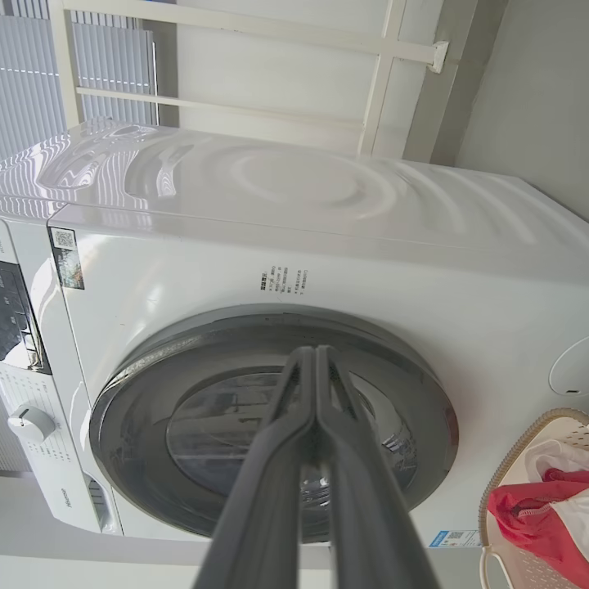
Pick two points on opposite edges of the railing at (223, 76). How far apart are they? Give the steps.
True span ~ 87.3 cm
Edges: (59, 76), (388, 76)
Span in the image = 388 - 59 = 329 px
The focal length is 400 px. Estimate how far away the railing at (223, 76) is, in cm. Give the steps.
Distance from the camera = focal length * true span / span in the image = 400 * 87.3 / 329 = 106.1 cm
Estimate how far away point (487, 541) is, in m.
0.587
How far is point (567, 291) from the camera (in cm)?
43.4
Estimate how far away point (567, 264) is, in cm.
45.2
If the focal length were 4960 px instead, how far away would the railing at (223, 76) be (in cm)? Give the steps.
Distance from the camera = focal length * true span / span in the image = 4960 * 87.3 / 329 = 1316.1 cm
